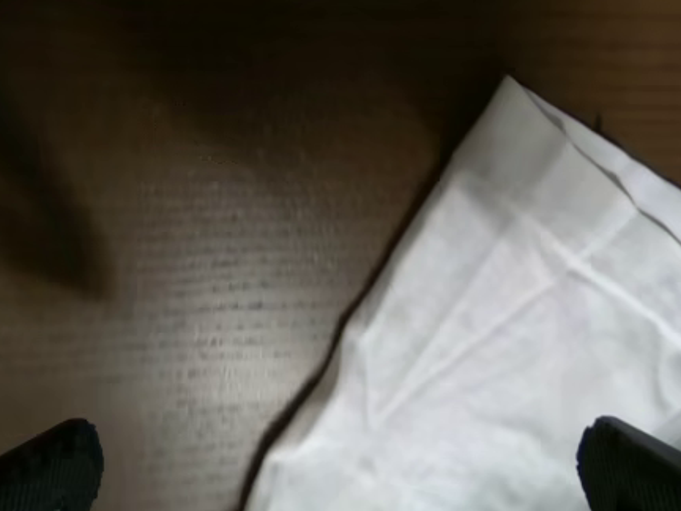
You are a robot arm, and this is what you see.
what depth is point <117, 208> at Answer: 11.3 centimeters
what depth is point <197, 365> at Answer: 13.1 centimeters
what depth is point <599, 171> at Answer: 13.5 centimeters
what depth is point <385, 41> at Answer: 11.2 centimeters
